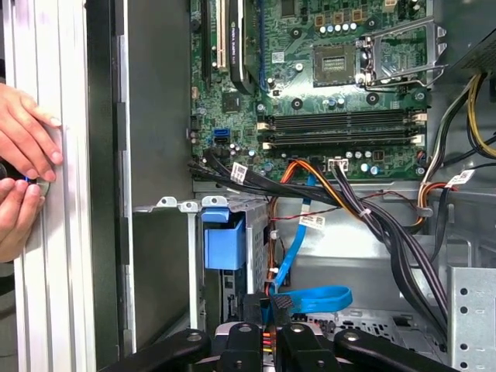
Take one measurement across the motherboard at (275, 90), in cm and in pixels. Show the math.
Physical span ≈ 24.5 cm
Edges: (191, 90), (427, 90)
Span in the image = 427 − 191 = 236 px
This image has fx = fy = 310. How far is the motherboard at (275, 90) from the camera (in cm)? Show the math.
Depth = focal length × physical span ÷ span in the image = 310 × 24.5 ÷ 236 = 32.2 cm
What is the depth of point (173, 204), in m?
0.21
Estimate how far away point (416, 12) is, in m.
0.29
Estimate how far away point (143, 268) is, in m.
0.25
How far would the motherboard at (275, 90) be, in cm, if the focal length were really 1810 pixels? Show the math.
Depth = focal length × physical span ÷ span in the image = 1810 × 24.5 ÷ 236 = 187.9 cm
